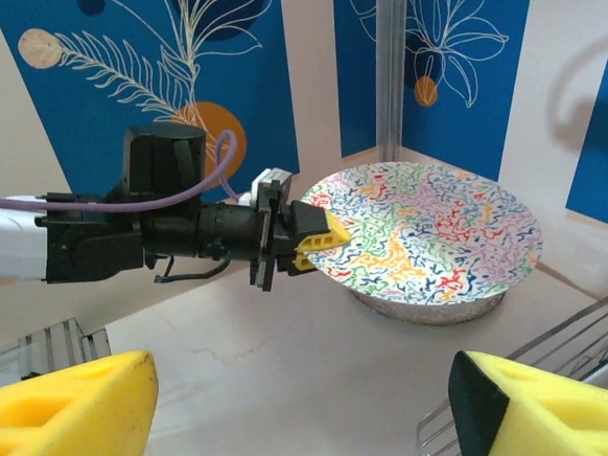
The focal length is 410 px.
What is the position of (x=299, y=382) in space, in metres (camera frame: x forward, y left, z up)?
(0.573, 0.007, -0.215)

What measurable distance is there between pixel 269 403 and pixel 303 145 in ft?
1.628

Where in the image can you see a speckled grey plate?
[426,308]

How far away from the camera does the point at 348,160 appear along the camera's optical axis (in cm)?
91.9

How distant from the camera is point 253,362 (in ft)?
2.005

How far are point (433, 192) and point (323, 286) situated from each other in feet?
1.027

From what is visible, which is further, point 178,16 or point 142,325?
point 142,325

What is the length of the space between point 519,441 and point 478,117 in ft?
2.508

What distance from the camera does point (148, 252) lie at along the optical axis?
1.242ft

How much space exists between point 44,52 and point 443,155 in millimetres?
709

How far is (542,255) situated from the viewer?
28.62 inches

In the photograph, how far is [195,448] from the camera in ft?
1.657

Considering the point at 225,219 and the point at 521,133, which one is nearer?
the point at 225,219

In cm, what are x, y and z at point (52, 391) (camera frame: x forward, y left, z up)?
(7.1, 4.4, -2.9)

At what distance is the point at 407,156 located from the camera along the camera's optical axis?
3.058 ft

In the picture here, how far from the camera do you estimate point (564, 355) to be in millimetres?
571

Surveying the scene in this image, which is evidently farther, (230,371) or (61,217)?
(230,371)

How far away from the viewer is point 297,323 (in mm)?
670
